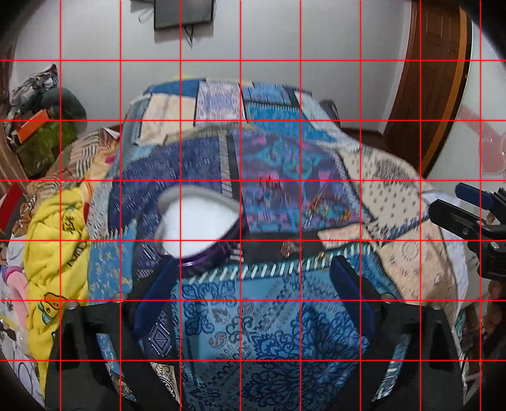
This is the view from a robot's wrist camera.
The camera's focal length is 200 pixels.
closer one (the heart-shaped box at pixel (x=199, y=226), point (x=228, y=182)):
heart-shaped box at pixel (x=199, y=226)
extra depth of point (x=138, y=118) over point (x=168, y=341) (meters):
0.342
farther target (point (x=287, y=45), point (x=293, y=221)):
point (x=287, y=45)
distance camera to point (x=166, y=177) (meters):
0.262
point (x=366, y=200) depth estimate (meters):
0.289
